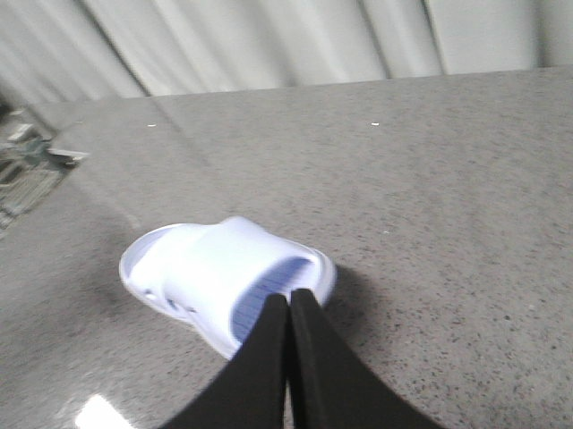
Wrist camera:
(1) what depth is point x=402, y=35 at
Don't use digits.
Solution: fifty centimetres
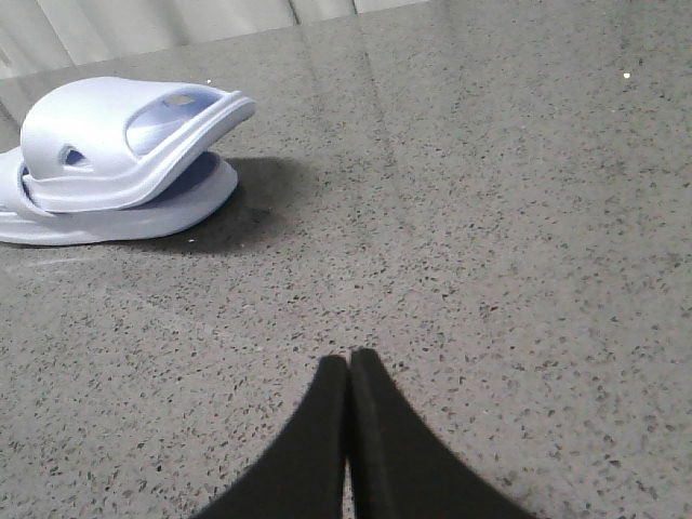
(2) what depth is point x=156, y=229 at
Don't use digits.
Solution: thirty-four centimetres
